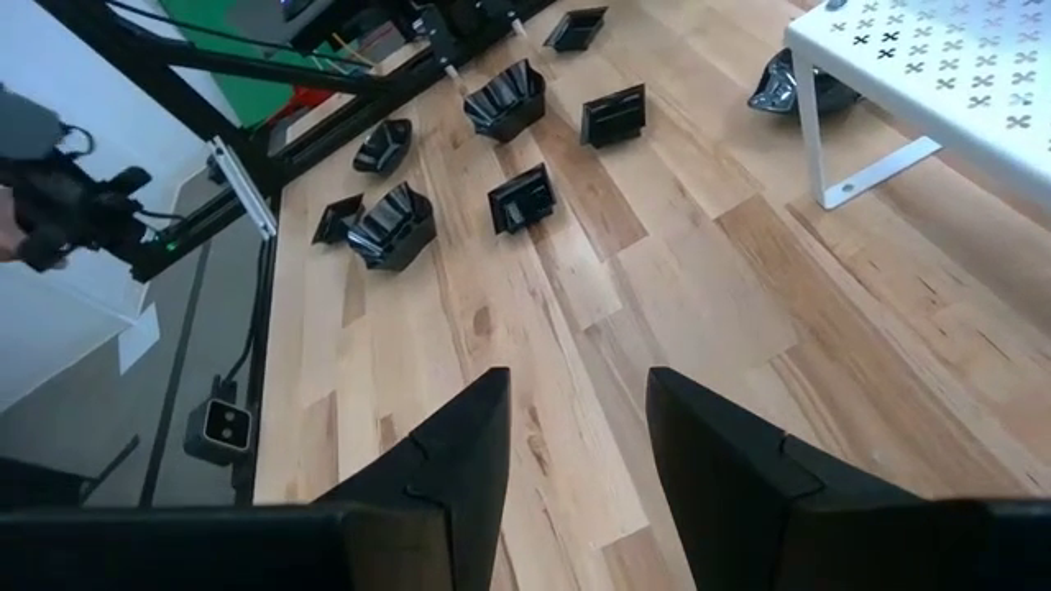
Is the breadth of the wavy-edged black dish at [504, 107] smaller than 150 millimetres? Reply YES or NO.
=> YES
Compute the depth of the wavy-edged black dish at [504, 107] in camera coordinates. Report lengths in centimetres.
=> 56.4 centimetres
